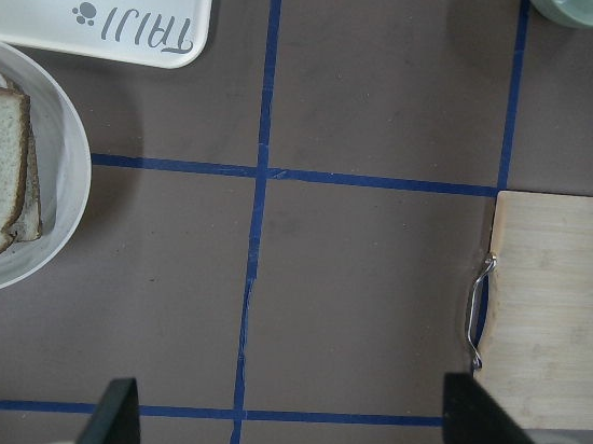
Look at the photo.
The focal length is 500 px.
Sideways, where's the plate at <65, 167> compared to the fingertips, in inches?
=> left by 6.8 in
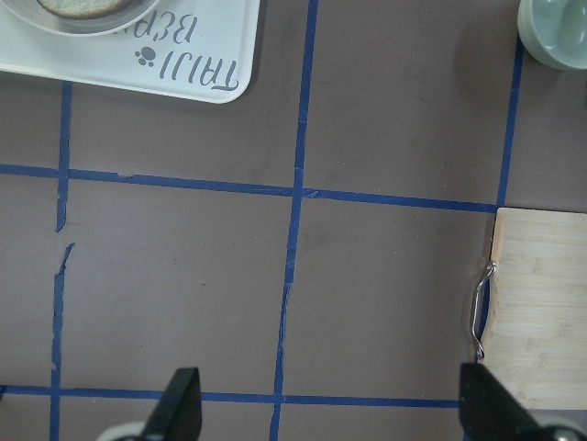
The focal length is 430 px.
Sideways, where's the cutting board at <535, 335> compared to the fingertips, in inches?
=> right by 10.6 in
